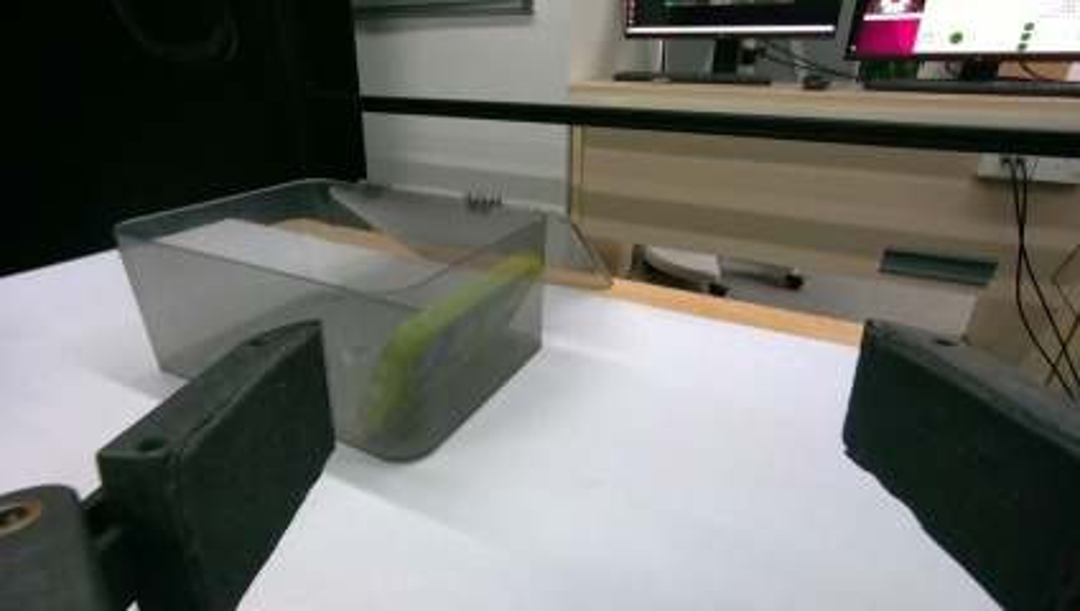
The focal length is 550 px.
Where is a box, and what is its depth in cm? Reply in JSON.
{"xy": [332, 294], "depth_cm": 25.9}
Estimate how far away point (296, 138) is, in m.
1.529
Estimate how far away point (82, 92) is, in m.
1.206
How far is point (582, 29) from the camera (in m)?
1.442
